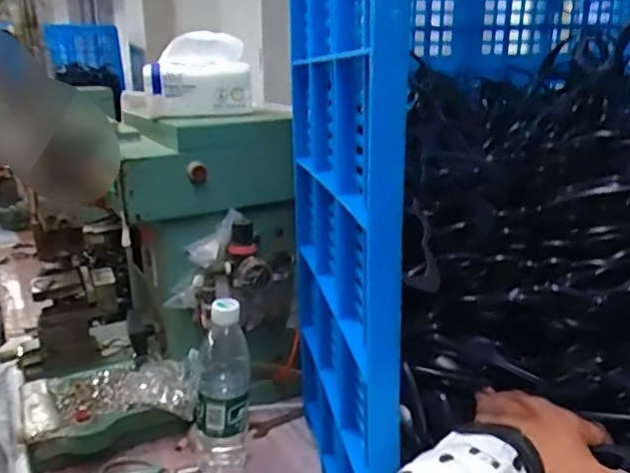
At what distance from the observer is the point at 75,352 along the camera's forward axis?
0.91m

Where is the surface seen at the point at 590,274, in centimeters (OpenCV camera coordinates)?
(23.0, 3.1, 48.4)

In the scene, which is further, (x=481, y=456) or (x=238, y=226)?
(x=238, y=226)

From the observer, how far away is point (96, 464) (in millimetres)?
736

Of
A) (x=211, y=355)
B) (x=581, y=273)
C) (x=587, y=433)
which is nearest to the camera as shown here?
(x=587, y=433)

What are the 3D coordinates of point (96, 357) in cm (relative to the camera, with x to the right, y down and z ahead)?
(-35.1, 19.4, 93.4)

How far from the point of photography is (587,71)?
0.56 meters

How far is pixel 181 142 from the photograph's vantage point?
73.4 cm

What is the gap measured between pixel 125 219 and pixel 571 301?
0.51 metres

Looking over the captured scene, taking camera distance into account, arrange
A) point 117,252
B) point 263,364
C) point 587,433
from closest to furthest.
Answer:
1. point 587,433
2. point 263,364
3. point 117,252

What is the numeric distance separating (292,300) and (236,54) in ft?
1.17

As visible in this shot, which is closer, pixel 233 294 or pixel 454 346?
pixel 454 346

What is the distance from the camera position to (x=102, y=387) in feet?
2.70

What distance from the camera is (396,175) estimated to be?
34.7 centimetres

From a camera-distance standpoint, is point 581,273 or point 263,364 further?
point 263,364

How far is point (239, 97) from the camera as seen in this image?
802 millimetres

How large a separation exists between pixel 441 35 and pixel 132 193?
0.43 m

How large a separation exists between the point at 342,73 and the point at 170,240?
0.42 metres

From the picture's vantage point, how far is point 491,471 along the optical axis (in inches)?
13.71

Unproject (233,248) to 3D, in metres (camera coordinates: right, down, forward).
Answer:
(-0.110, 0.016, 0.790)

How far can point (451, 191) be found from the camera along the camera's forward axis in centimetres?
51.0

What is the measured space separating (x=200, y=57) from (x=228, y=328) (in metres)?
0.37

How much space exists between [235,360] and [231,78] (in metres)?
0.38
